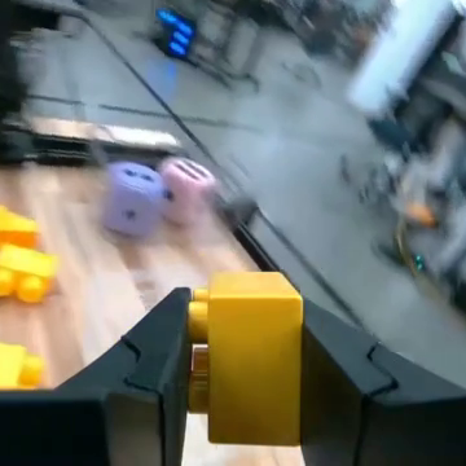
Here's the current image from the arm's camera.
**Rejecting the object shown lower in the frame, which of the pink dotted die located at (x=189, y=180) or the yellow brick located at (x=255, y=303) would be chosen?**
the pink dotted die

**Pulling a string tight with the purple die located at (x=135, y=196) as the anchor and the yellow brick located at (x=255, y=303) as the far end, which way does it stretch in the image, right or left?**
right

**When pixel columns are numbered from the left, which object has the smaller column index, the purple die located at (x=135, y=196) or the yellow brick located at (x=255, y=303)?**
the purple die

